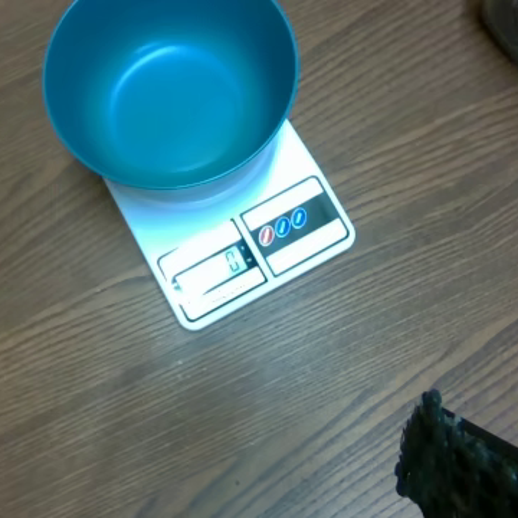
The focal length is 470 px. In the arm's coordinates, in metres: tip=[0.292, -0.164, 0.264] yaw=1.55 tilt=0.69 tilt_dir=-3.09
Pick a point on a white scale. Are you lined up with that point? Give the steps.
White scale: at (238, 232)
Going straight down, the gripper lands at: (209, 386)
Offset right in the picture ≈ 0.023 m
Offset up in the picture ≈ 0.115 m
Picture right, in the arm's axes = (cos(yaw), sin(yaw)) = (cos(1.55), sin(1.55)) = (0.021, 1.000)
Picture up, in the arm's axes = (-sin(yaw), cos(yaw)) = (-1.000, 0.021)
Move = offset right × picture right + offset up × picture up = 0.023 × (0.021, 1.000) + 0.115 × (-1.000, 0.021) = (-0.115, 0.025) m
Target = tip + move = (0.292, -0.164) + (-0.115, 0.025) = (0.177, -0.139) m
Distance to move = √((-0.115)² + 0.025²) = 0.118 m
Lined up (within 0.02 m)? 0.118 ≥ 0.02, so no
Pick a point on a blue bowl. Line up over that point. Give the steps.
Blue bowl: at (170, 79)
Going straight down, the gripper lands at: (209, 386)
Offset right in the picture ≈ -0.030 m
Offset up in the picture ≈ 0.235 m
Picture right, in the arm's axes = (cos(yaw), sin(yaw)) = (cos(1.55), sin(1.55)) = (0.021, 1.000)
Picture up, in the arm's axes = (-sin(yaw), cos(yaw)) = (-1.000, 0.021)
Move = offset right × picture right + offset up × picture up = -0.030 × (0.021, 1.000) + 0.235 × (-1.000, 0.021) = (-0.236, -0.025) m
Target = tip + move = (0.292, -0.164) + (-0.236, -0.025) = (0.056, -0.189) m
Distance to move = √((-0.236)² + (-0.025)²) = 0.237 m
Lined up already (within 0.02 m)? 0.237 ≥ 0.02, so no
